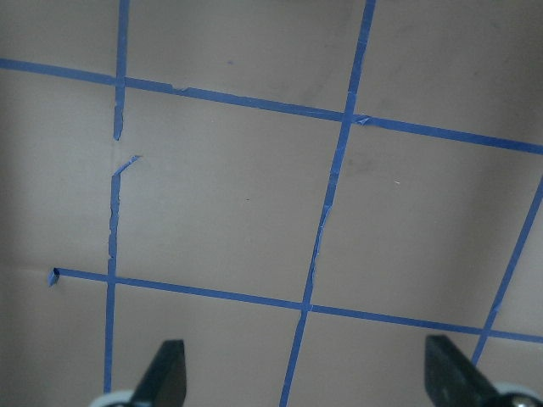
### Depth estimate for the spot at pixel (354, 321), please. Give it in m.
Somewhere near 0.499 m.

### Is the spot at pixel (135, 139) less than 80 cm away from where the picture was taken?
yes

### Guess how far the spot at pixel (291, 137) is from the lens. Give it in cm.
Looks like 42.8 cm.

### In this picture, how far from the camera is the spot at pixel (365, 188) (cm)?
The spot at pixel (365, 188) sits about 44.5 cm away.

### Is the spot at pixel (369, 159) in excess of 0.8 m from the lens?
no

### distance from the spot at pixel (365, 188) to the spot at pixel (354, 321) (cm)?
~17.5 cm

